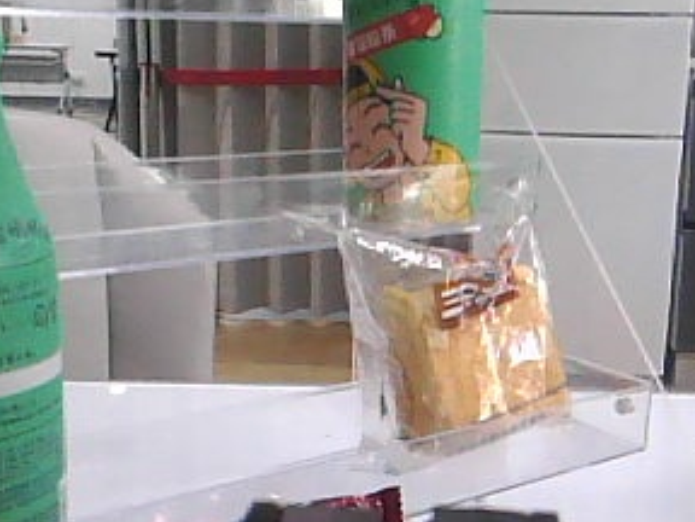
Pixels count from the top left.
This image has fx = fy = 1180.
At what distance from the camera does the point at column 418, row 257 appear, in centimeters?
48.6 cm
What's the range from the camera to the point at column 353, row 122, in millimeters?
551 mm
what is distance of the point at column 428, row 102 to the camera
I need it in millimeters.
539 mm
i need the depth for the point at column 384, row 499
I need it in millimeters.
407 mm
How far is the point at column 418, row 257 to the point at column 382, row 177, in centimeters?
5.4 cm
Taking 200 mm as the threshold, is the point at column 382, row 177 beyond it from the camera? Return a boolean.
true
